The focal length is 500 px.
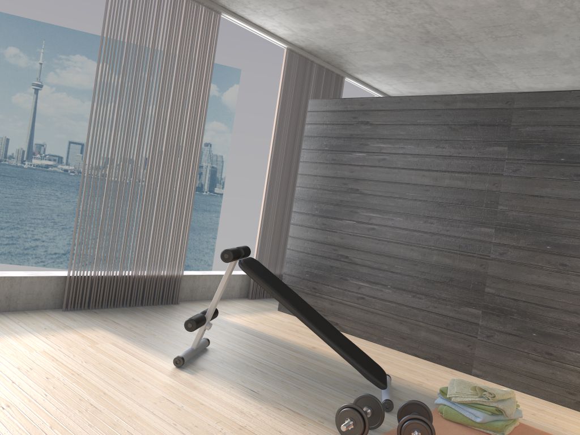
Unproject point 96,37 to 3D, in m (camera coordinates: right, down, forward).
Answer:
(-11.96, -11.12, 31.06)

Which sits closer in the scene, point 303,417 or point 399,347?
point 303,417

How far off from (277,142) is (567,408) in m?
3.54

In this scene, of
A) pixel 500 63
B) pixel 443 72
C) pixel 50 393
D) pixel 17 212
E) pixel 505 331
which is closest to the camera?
pixel 50 393

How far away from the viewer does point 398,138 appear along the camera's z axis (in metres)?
4.33

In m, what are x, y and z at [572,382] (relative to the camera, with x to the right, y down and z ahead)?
(1.88, 1.10, 3.34)

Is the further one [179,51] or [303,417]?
[179,51]

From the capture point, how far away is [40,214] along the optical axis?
30.7m

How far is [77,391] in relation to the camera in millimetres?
2476

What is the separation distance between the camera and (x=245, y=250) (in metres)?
3.27

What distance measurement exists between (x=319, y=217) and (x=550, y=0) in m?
2.53

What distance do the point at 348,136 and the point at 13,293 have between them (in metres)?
3.04

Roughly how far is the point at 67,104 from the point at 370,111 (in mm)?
30509

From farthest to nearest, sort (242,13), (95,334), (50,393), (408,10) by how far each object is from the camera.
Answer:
(242,13) > (408,10) > (95,334) > (50,393)

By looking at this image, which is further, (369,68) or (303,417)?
(369,68)

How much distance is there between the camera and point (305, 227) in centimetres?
492

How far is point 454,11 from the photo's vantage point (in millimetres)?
3949

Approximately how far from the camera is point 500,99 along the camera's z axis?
380 centimetres

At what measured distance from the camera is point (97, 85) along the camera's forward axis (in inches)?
1231

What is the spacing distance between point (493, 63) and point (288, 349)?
137 inches

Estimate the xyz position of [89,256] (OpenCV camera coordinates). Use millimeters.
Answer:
(-1584, 306, 3961)

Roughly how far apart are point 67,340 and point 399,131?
3.03m

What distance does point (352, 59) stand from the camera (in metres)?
5.55
